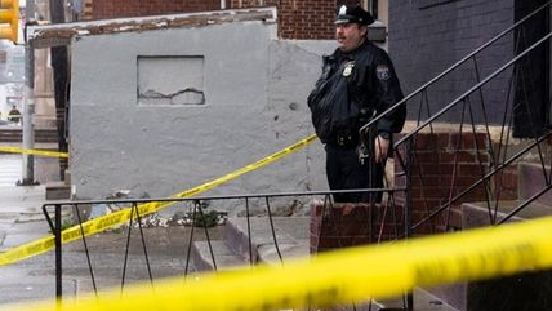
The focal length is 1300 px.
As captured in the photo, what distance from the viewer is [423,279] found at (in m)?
2.34

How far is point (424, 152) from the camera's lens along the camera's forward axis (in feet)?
29.5

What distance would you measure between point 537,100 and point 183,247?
6014 mm

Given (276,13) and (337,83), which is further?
(276,13)

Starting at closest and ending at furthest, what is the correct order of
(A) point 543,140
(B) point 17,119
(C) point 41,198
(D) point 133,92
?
(A) point 543,140 → (D) point 133,92 → (C) point 41,198 → (B) point 17,119

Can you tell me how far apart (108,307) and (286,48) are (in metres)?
13.7

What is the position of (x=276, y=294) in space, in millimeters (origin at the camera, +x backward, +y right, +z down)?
(-2233, 1, 239)

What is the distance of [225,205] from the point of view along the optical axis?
15598 millimetres

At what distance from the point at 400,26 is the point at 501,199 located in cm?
404

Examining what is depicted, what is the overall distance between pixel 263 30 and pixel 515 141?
7109 mm

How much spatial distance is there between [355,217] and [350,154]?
75cm

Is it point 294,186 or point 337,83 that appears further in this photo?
point 294,186

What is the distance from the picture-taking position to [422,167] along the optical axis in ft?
29.5

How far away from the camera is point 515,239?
2.51 meters

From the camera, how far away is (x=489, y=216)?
7.23 meters

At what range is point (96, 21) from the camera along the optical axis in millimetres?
15682

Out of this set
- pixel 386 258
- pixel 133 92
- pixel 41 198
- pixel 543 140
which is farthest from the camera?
pixel 41 198

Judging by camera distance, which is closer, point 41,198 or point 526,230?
point 526,230

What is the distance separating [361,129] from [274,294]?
20.5 ft

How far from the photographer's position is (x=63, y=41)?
639 inches

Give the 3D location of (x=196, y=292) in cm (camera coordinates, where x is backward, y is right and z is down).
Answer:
(-219, -13, 23)

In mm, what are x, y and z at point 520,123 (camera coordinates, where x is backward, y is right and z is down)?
(-8939, 1679, -222)

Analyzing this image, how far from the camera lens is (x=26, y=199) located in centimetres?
2254
